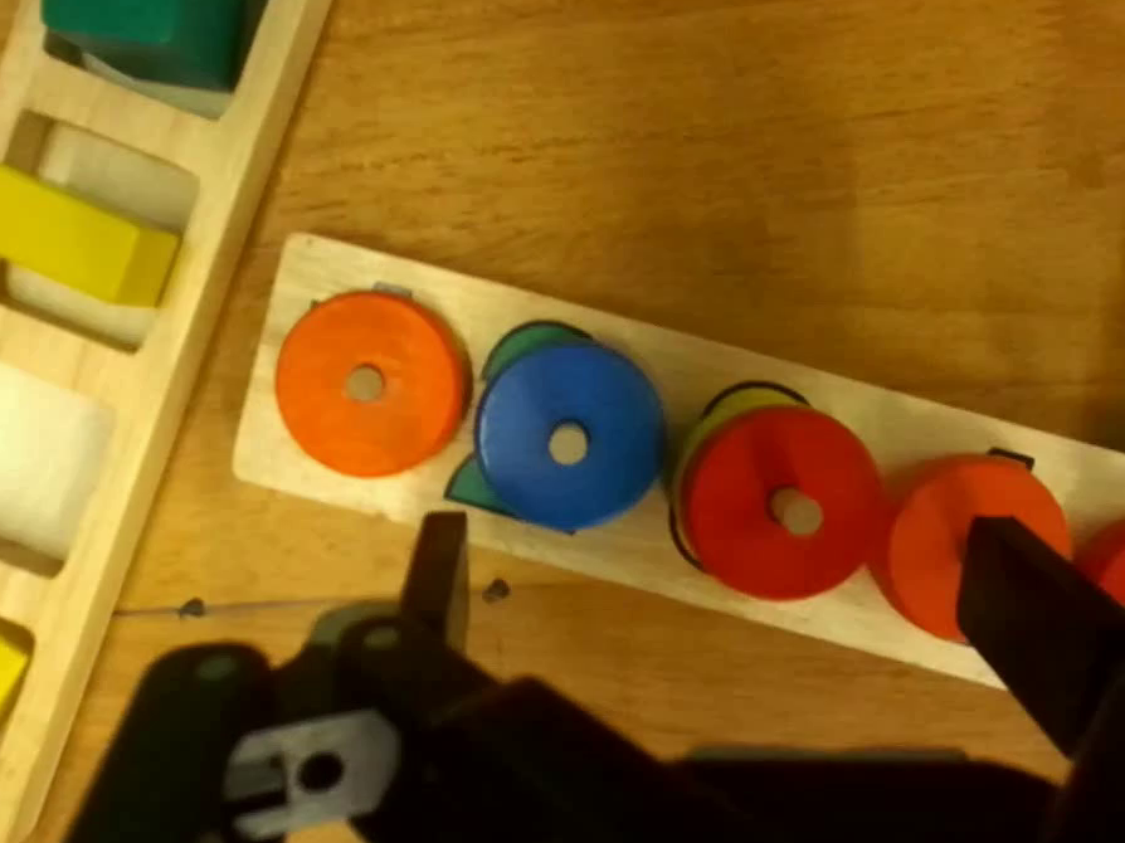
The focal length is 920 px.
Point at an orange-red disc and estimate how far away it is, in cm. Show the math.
Location: (925, 537)
Edge pixels: (884, 597), (1033, 474)
Apparent span = sqrt((1033 - 884)^2 + (597 - 474)^2) = 193 px
Actual span ≈ 3.6 cm
Distance from the camera = focal length * actual span / apparent span = 920 * 3.6 / 193 = 17.2 cm
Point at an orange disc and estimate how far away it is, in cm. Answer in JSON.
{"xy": [370, 384], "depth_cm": 17.9}
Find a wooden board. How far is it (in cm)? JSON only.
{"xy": [921, 427], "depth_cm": 19.2}
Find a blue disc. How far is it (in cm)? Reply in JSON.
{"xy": [570, 434], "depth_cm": 17.2}
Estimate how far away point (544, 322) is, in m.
0.190
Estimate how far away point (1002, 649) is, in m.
0.146
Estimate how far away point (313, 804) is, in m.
0.113
